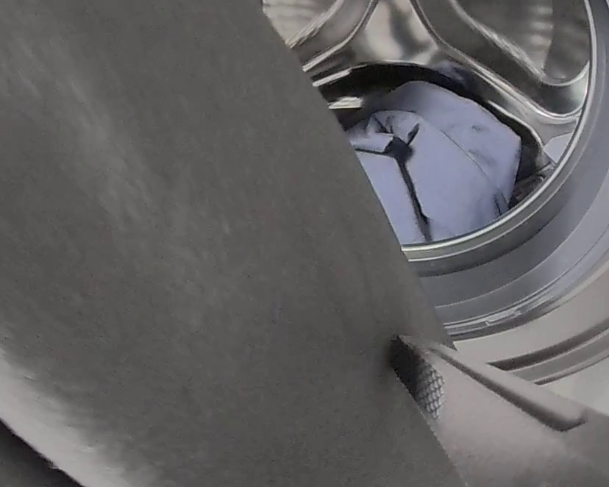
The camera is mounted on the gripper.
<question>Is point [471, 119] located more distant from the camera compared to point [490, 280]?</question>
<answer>yes</answer>
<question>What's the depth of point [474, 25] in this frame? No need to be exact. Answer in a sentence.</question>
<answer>In this image, the depth of point [474, 25] is roughly 376mm.</answer>
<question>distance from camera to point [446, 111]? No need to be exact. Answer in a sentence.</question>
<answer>From where the picture was taken, point [446, 111] is about 392mm away.</answer>
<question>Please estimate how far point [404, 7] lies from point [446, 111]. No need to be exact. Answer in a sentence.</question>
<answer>A straight line from point [404, 7] to point [446, 111] would be 125mm long.</answer>
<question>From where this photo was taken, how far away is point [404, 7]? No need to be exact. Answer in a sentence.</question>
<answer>In camera coordinates, point [404, 7] has a depth of 379mm.</answer>
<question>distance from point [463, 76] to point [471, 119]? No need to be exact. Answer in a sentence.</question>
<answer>The distance from point [463, 76] to point [471, 119] is 77mm.</answer>
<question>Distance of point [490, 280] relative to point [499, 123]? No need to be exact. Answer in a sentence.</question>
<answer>The actual distance between point [499, 123] and point [490, 280] is close to 185mm.</answer>
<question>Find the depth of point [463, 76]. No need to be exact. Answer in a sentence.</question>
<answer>From the viewpoint of this photo, point [463, 76] is 416mm away.</answer>
